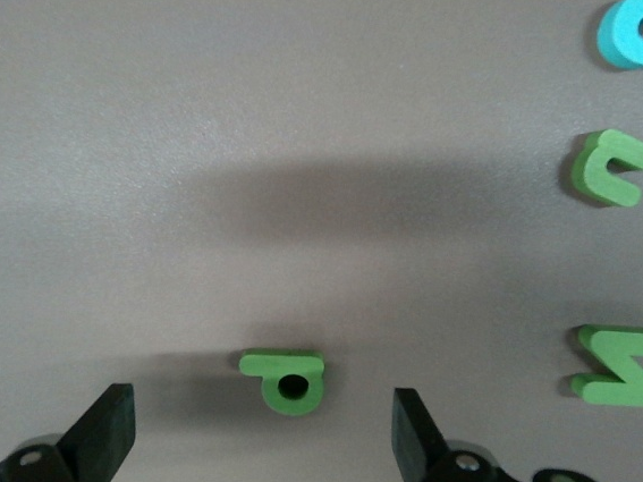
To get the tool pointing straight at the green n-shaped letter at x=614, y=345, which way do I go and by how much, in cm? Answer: Approximately 13 cm to the right and 2 cm up.
